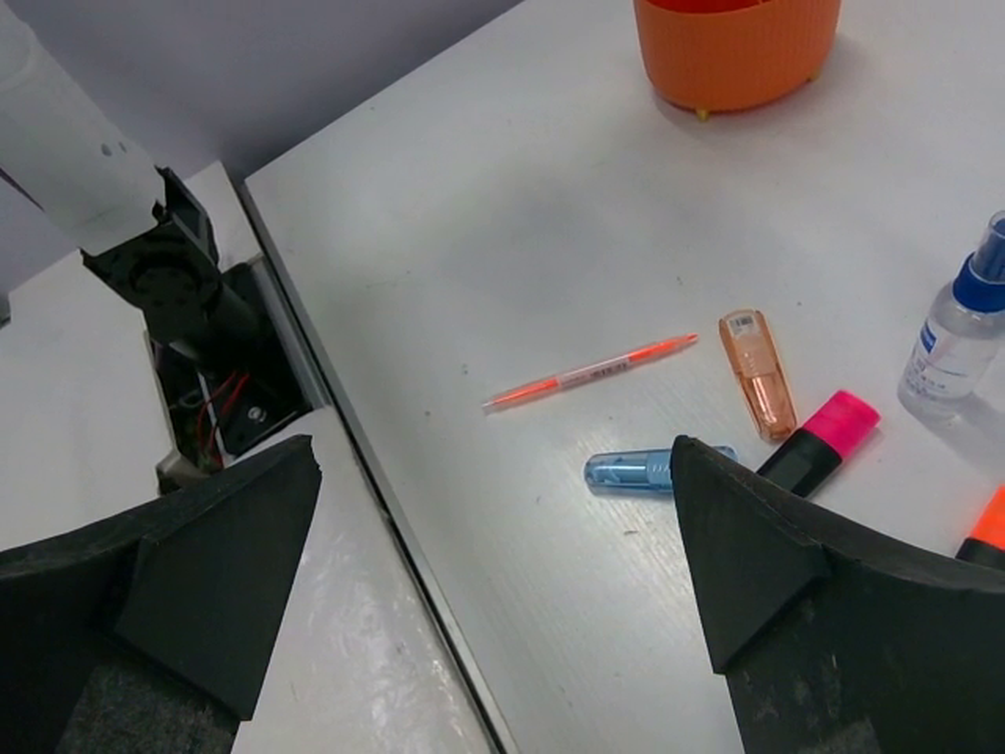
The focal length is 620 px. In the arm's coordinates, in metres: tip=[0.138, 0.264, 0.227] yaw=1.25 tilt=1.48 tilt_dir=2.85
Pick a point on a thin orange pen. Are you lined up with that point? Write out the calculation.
Thin orange pen: pixel (573, 377)
Spot straight below the gripper: (633, 632)
Offset right in the image ≈ -0.022 m
Offset up in the image ≈ 0.156 m
Image right, in the arm's axes = (cos(yaw), sin(yaw)) = (cos(1.25), sin(1.25)) = (0.315, 0.949)
Image up, in the arm's axes = (-sin(yaw), cos(yaw)) = (-0.949, 0.315)
Move = offset right * image right + offset up * image up = -0.022 * (0.315, 0.949) + 0.156 * (-0.949, 0.315) = (-0.155, 0.028) m
Goal = tip + move = (0.138, 0.264) + (-0.155, 0.028) = (-0.017, 0.292) m
Length of the move = sqrt((-0.155)^2 + 0.028^2) = 0.158 m
Lined up (within 0.02 m)? 0.158 >= 0.02, so no
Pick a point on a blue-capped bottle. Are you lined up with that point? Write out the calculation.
Blue-capped bottle: pixel (961, 333)
Spot straight below the gripper: (633, 632)
Offset right in the image ≈ 0.166 m
Offset up in the image ≈ 0.099 m
Image right, in the arm's axes = (cos(yaw), sin(yaw)) = (cos(1.25), sin(1.25)) = (0.315, 0.949)
Image up, in the arm's axes = (-sin(yaw), cos(yaw)) = (-0.949, 0.315)
Move = offset right * image right + offset up * image up = 0.166 * (0.315, 0.949) + 0.099 * (-0.949, 0.315) = (-0.042, 0.189) m
Goal = tip + move = (0.138, 0.264) + (-0.042, 0.189) = (0.096, 0.453) m
Length of the move = sqrt((-0.042)^2 + 0.189^2) = 0.194 m
Lined up (within 0.02 m)? 0.194 >= 0.02, so no
